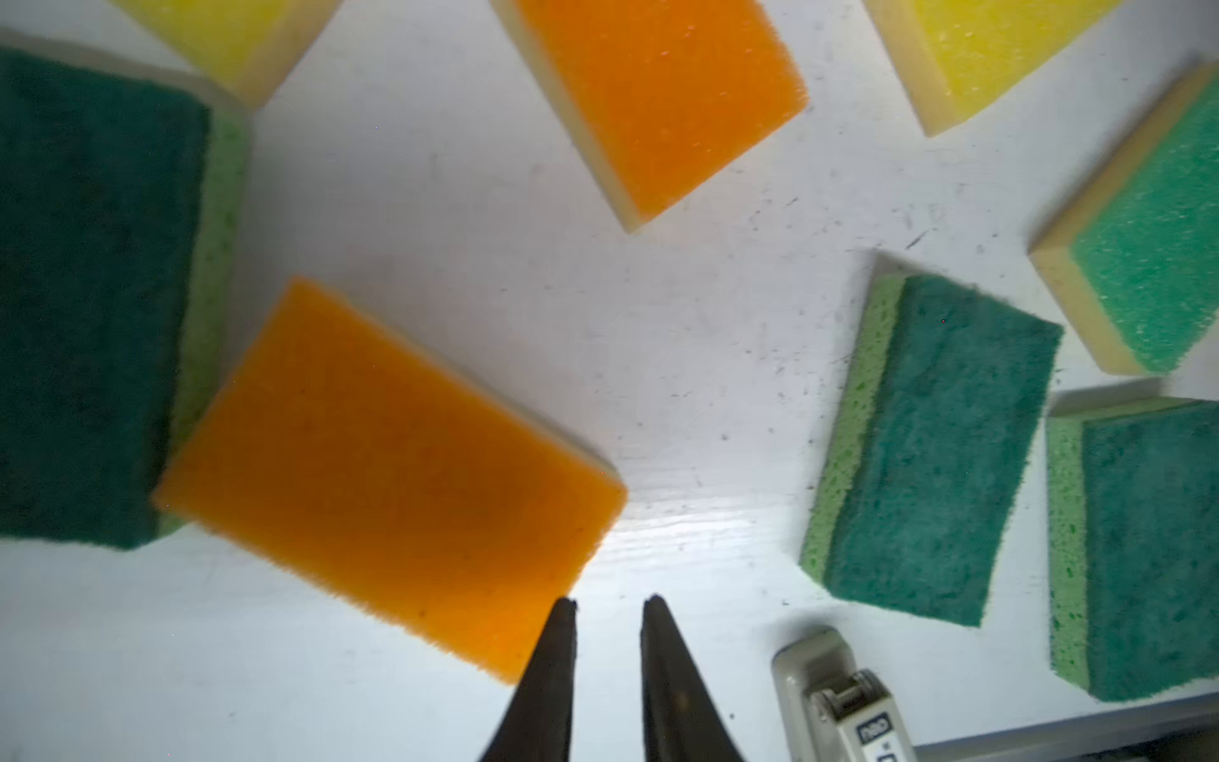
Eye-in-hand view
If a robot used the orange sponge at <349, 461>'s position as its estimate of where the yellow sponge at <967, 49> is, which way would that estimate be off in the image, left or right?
left
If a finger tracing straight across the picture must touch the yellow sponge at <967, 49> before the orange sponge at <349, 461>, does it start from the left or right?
right
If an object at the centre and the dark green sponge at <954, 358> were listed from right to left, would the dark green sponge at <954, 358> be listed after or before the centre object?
before
